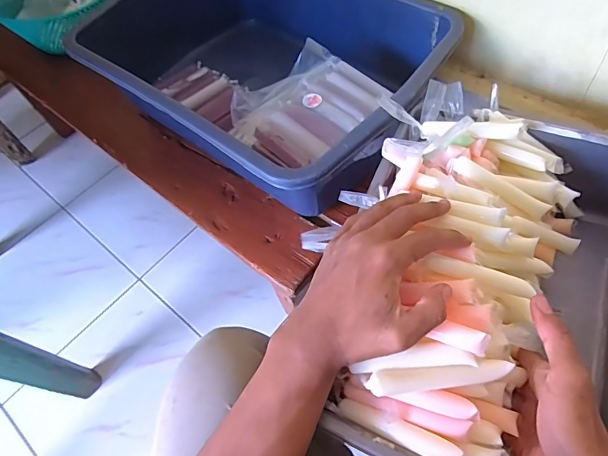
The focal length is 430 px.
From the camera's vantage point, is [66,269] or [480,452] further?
[66,269]

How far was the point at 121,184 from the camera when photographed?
1.078 m

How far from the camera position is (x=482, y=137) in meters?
0.446

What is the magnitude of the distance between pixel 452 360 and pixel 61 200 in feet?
3.334

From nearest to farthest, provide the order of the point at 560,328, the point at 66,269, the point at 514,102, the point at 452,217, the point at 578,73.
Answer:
the point at 560,328, the point at 452,217, the point at 578,73, the point at 514,102, the point at 66,269

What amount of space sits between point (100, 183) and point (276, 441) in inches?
37.30

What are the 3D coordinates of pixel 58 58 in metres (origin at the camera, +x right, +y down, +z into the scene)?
(-0.484, -0.338, 0.886)

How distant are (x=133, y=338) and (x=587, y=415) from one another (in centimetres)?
79.2

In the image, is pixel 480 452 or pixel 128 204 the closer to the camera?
pixel 480 452

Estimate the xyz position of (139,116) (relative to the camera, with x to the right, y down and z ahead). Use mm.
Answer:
(-286, -197, 773)

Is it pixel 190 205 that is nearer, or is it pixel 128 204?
pixel 190 205

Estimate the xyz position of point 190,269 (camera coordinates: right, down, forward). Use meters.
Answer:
(-0.235, 0.085, 0.936)

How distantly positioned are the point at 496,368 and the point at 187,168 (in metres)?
0.527

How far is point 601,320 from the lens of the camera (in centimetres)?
45.1

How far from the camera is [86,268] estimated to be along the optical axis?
0.968 metres

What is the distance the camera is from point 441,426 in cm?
33.1

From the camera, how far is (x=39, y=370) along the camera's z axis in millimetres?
729

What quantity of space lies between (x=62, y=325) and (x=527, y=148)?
892 millimetres

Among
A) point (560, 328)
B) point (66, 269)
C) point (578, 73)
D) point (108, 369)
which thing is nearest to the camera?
point (560, 328)

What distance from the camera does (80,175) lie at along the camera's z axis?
3.648 ft

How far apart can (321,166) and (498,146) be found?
197mm

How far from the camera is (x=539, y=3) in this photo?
495mm

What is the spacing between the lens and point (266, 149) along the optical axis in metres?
0.547
